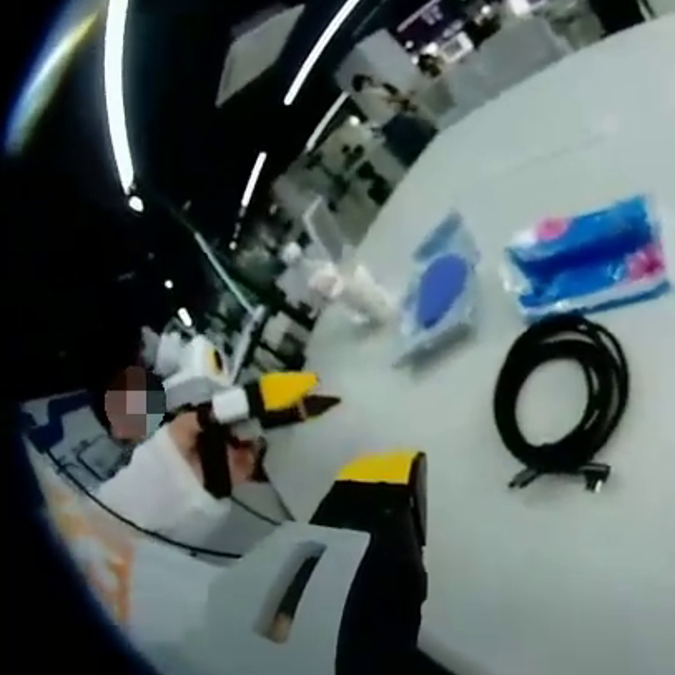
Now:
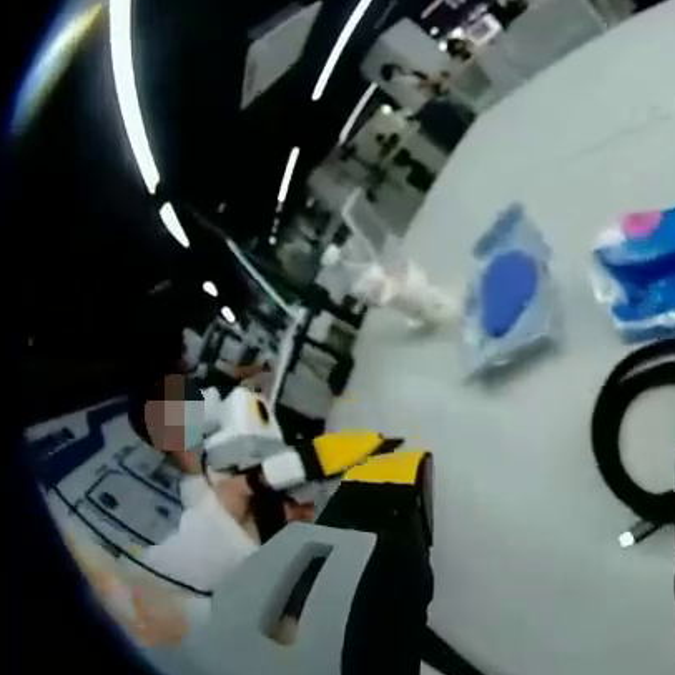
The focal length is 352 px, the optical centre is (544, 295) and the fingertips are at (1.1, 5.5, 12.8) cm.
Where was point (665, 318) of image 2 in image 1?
[561, 304]
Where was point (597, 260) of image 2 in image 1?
[509, 256]
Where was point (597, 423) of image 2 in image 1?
[499, 392]
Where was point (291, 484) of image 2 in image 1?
[235, 419]
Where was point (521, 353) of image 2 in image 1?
[445, 339]
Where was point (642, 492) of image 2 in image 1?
[528, 446]
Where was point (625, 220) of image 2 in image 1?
[542, 224]
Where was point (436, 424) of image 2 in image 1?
[372, 402]
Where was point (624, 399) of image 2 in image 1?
[523, 372]
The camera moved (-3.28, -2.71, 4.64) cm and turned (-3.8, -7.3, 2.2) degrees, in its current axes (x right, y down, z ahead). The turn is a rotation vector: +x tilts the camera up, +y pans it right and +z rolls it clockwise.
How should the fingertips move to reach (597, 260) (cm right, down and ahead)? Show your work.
Same point in image 1: (509, 256)
Lens distortion: small
Without the rotation = (509, 256) rotated by (3.8, 7.3, -2.2) degrees = (552, 233)
Shift in x = 552 − 597 = -45 px
Pixels from centre = 552 − 544 = 8 px
Depth = (focal length × move right − pixels from centre × move ahead) / shift = (352 × (-3.28) − 8 × 4.64) / (-45) = (-1154.56 − 37.12) / (-45) = -1191.68 / (-45) = 26.5 cm
Right of the camera = (x − centre x) × depth / focal length = (597 − 544) × 26.5 / 352 = 4.0 cm
Down from the camera = (y − centre y) × depth / focal length = (260 − 295) × 26.5 / 352 = -2.6 cm
From the fingertips = (right, down, depth) − fingertips = (4.0, -2.6, 26.5) − (1.1, 5.5, 12.8) = (2.9, -8.1, 13.7) cm
Between the fingers? no
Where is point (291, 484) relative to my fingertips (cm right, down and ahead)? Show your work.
Same point in image 1: (235, 419)
Lens distortion: too large to triangulate
Depth by eye ≈ 17.2 cm
Right of the camera ≈ -17.8 cm
Down from the camera ≈ 13.3 cm
From the fingertips = (right, down, depth) − fingertips = (-17.8, 13.3, 17.2) − (1.1, 5.5, 12.8) = (-18.9, 7.8, 4.4) cm
Between the fingers? no
